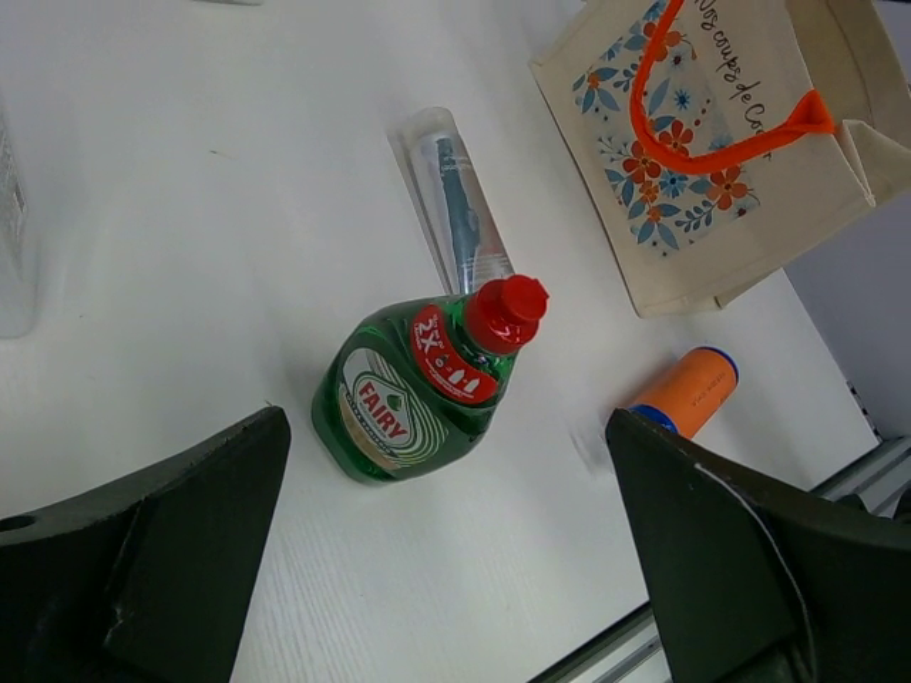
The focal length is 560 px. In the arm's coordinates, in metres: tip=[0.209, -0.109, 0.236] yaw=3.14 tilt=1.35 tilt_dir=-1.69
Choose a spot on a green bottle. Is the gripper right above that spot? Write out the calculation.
Green bottle: at (413, 392)
Where the gripper would land: (278, 526)
Error right in the image ≈ 0.030 m
Error up in the image ≈ 0.048 m
Image right, in the arm's axes = (cos(yaw), sin(yaw)) = (cos(3.14), sin(3.14)) = (-1.000, 0.002)
Image up, in the arm's axes = (-sin(yaw), cos(yaw)) = (-0.002, -1.000)
Move = error right * image right + error up * image up = 0.030 * (-1.000, 0.002) + 0.048 * (-0.002, -1.000) = (-0.030, -0.048) m
New position = tip + move = (0.209, -0.109) + (-0.030, -0.048) = (0.179, -0.157) m
Distance to move = sqrt((-0.030)^2 + (-0.048)^2) = 0.057 m
Lined up (within 0.02 m)? 0.057 >= 0.02, so no
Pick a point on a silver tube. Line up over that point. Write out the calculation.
Silver tube: at (463, 214)
Where the gripper would land: (278, 526)
Error right in the image ≈ 0.109 m
Error up in the image ≈ 0.256 m
Image right, in the arm's axes = (cos(yaw), sin(yaw)) = (cos(3.14), sin(3.14)) = (-1.000, 0.002)
Image up, in the arm's axes = (-sin(yaw), cos(yaw)) = (-0.002, -1.000)
Move = error right * image right + error up * image up = 0.109 * (-1.000, 0.002) + 0.256 * (-0.002, -1.000) = (-0.110, -0.256) m
New position = tip + move = (0.209, -0.109) + (-0.110, -0.256) = (0.099, -0.365) m
Distance to move = sqrt((-0.110)^2 + (-0.256)^2) = 0.279 m
Already lined up (within 0.02 m)? 0.279 >= 0.02, so no
